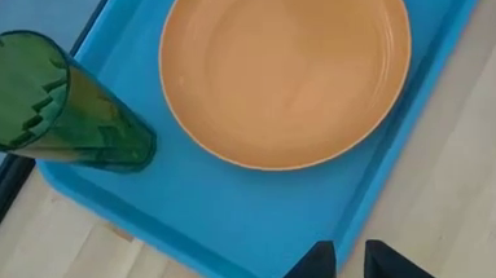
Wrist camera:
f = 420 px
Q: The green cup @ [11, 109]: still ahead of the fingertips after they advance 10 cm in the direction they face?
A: Yes
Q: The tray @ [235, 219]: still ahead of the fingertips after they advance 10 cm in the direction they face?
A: Yes
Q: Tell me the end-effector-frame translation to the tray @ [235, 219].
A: Left by 8.3 cm, then down by 11.6 cm, then forward by 28.7 cm
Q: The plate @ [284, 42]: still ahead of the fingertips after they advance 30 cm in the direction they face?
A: Yes
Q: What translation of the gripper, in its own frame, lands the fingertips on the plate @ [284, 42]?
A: Left by 3.5 cm, then up by 5.1 cm, then forward by 36.4 cm
